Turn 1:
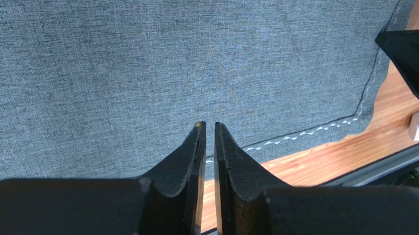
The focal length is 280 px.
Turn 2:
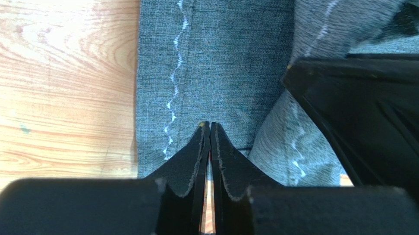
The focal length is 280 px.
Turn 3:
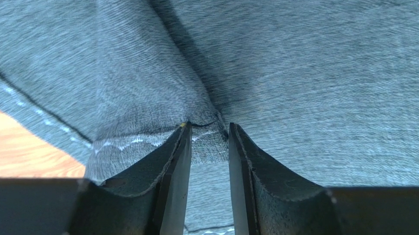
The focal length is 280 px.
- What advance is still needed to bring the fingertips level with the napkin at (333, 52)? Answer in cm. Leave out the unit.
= 1.5
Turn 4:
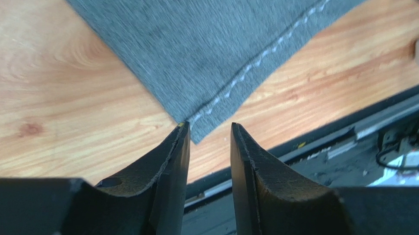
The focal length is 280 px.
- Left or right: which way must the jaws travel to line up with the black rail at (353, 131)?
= right
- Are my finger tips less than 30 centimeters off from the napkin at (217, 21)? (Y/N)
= Y
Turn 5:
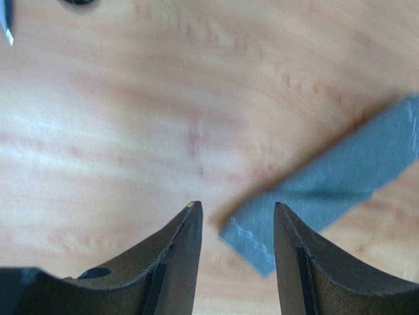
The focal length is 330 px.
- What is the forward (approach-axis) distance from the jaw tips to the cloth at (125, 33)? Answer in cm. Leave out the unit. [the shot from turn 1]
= 6.4
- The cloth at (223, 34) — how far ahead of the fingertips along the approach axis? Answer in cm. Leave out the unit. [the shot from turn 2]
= 5.2
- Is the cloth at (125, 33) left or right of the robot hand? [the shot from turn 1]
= left
